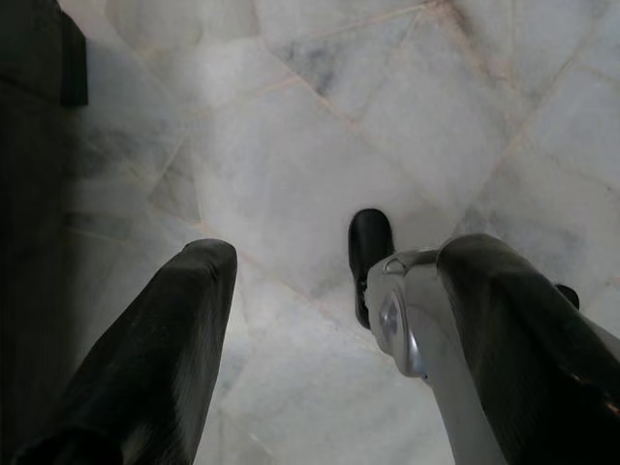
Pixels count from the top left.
### How far away does point (233, 115) sit from the point where this was shot in inches? Leave out the unit.
25.1

### Tell me how far into the scene point (325, 386) sits, measured from the camera. Give it in inches. Leave out the unit.
25.9

### Depth reading at point (417, 127) in inches? Leave out the unit.
24.4

### Distance of point (282, 30) from the lens in inches? Leave out the unit.
24.6

### Quick sanity check: point (452, 51) more than 40 inches out from the camera? True or false?
False

